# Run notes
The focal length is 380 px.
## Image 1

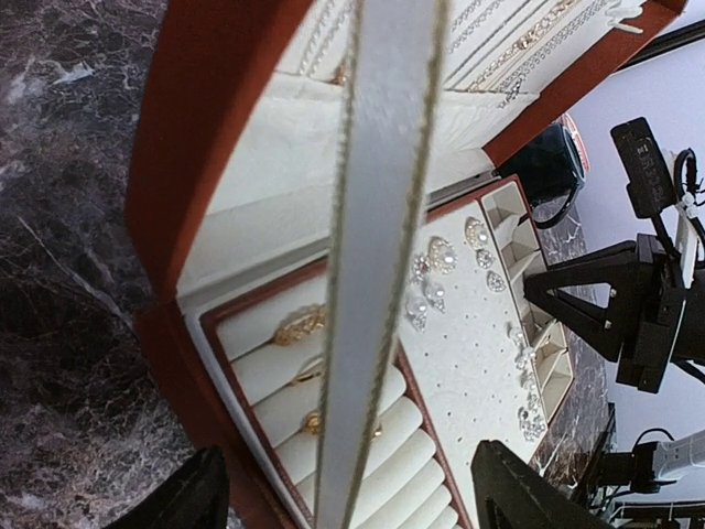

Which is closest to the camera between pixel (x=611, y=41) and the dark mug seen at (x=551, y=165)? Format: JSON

{"result": "pixel (x=611, y=41)"}

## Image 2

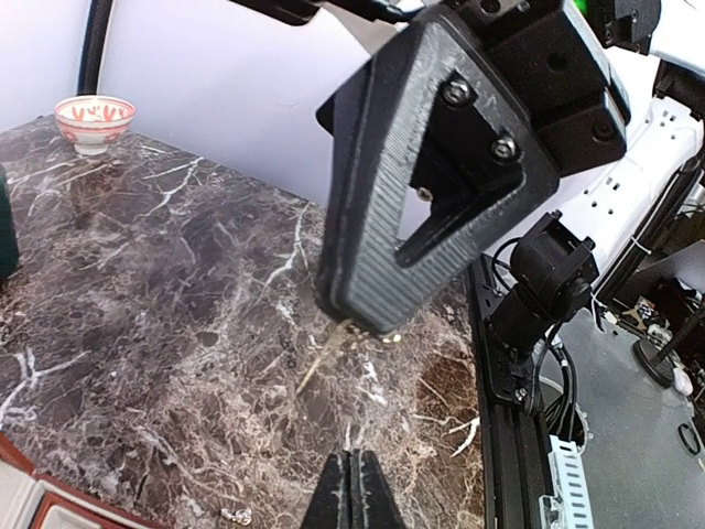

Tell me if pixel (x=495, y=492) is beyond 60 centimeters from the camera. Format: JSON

{"result": false}

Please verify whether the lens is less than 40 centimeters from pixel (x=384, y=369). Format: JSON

{"result": true}

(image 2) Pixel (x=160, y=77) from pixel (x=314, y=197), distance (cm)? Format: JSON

{"result_cm": 34.2}

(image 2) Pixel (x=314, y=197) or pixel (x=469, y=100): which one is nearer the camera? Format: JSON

{"result": "pixel (x=469, y=100)"}

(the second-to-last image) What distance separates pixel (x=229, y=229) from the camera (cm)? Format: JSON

{"result_cm": 10.7}

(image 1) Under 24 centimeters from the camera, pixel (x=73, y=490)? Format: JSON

{"result": true}

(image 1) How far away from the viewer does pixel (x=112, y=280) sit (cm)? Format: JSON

{"result_cm": 13.1}

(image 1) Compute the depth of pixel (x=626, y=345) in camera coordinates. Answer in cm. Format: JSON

{"result_cm": 17.6}

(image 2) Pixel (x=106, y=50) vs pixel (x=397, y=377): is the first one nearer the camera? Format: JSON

{"result": false}

